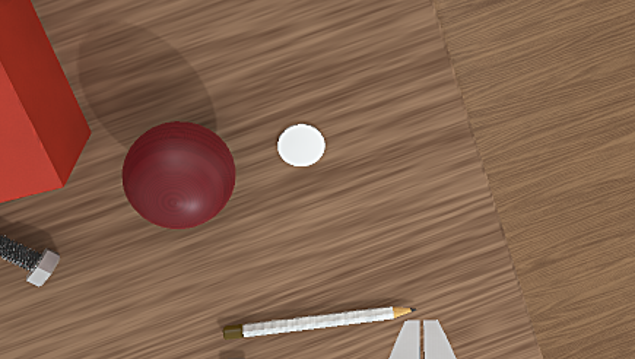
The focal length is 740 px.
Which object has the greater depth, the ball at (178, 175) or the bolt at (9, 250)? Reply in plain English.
It's the bolt.

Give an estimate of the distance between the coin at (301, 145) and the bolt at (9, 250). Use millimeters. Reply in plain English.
roughly 163 millimeters

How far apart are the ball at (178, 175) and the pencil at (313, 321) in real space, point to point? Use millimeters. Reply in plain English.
Straight line: 152 millimeters.

